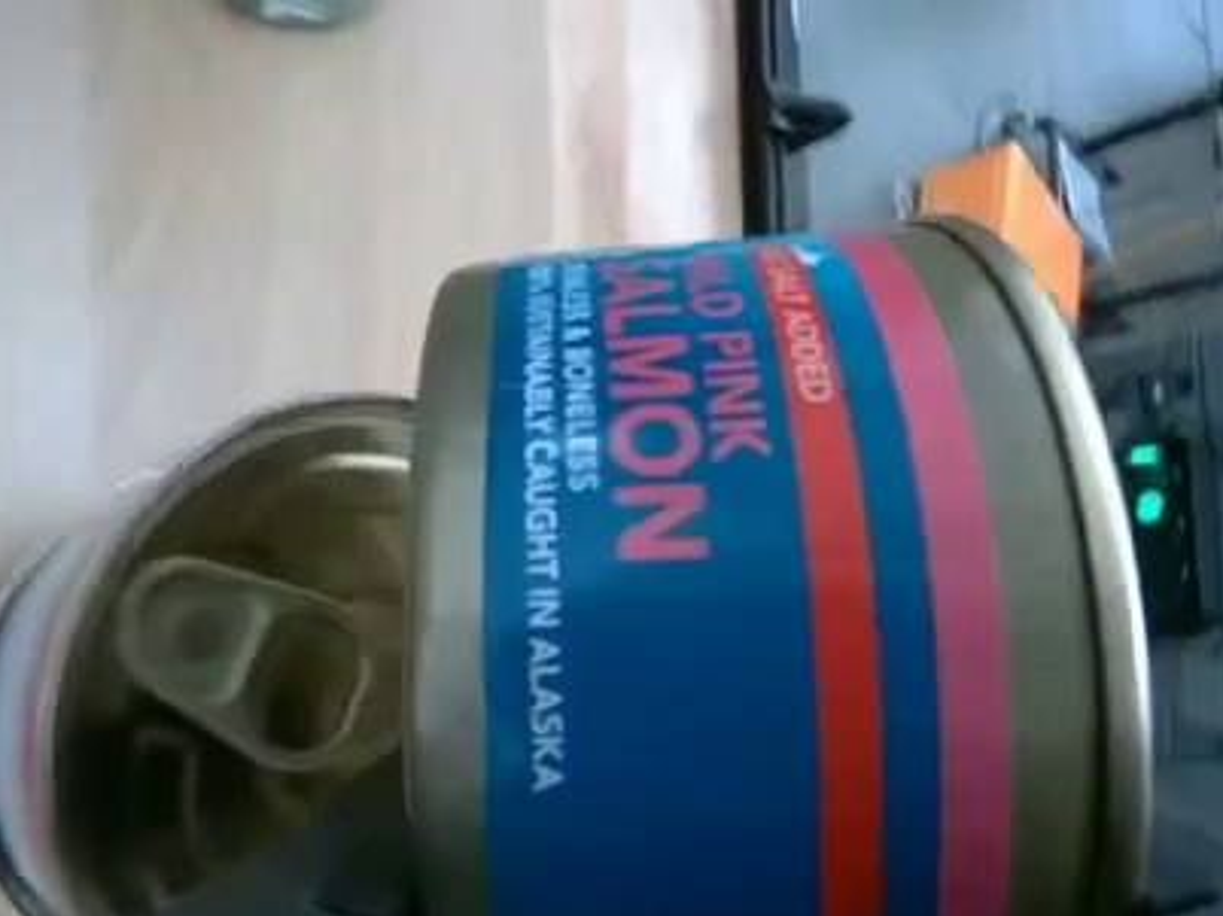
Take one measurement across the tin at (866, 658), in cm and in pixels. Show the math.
Actual span ≈ 4.9 cm
Edges: (412, 668), (1142, 652)
Span in pixels = √((1142 − 412)² + (668 − 652)²) = 730 px
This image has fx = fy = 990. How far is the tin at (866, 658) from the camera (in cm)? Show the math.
Depth = focal length × actual span / span in pixels = 990 × 4.9 / 730 = 6.6 cm
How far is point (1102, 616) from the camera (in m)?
0.067
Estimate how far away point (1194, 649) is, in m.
2.640
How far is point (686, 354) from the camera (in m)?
0.077
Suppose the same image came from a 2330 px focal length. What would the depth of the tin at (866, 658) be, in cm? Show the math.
Depth = focal length × actual span / span in pixels = 2330 × 4.9 / 730 = 15.6 cm
